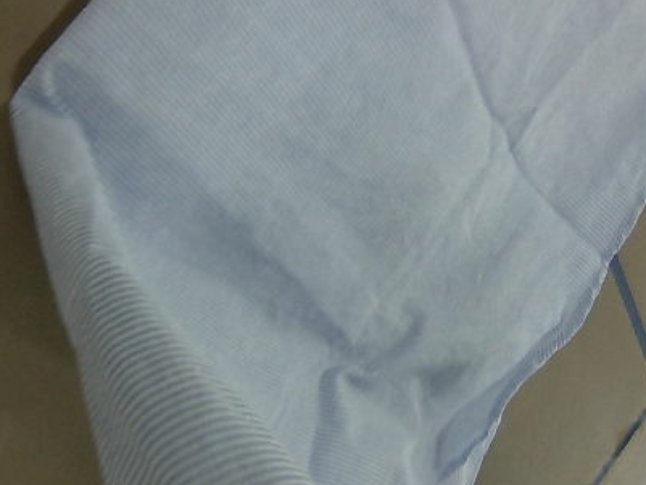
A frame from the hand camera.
The camera's distance to the point at (x=432, y=450) comes out to 47cm.
In this image, the depth of the point at (x=466, y=44) is roughly 39cm.
Looking at the point at (x=157, y=460) and the point at (x=131, y=160), the camera sits closer to the point at (x=157, y=460).
The point at (x=459, y=458) has a depth from the camera of 49cm.
For the point at (x=224, y=460) versus the point at (x=480, y=123), closer to the camera is the point at (x=224, y=460).
From the point at (x=480, y=123) to the point at (x=466, y=44) it is 5cm.
